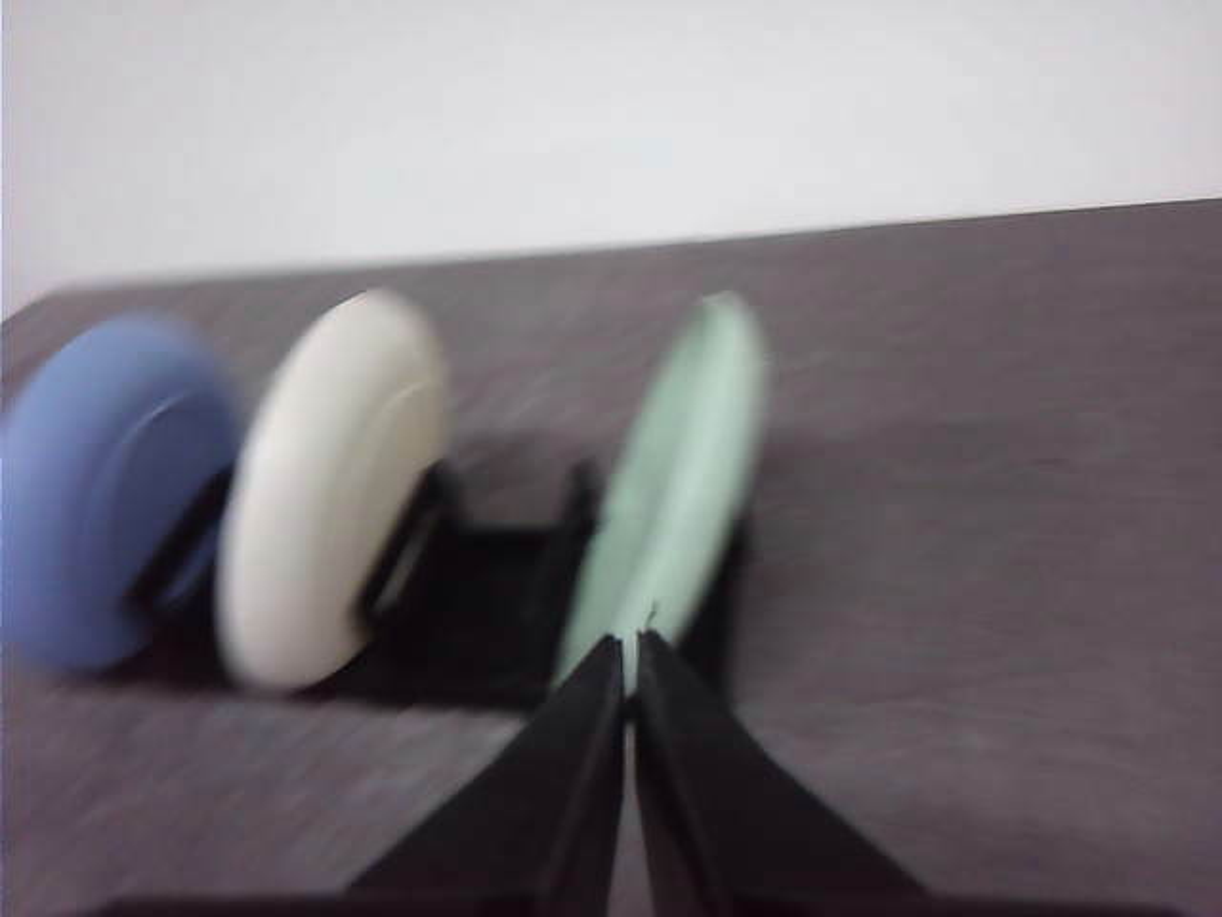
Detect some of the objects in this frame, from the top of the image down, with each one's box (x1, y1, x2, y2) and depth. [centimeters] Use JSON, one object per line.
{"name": "white plate", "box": [218, 290, 447, 690], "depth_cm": 36.9}
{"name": "green plate", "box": [556, 292, 768, 688], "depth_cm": 29.1}
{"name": "blue plate", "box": [0, 315, 239, 671], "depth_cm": 41.0}

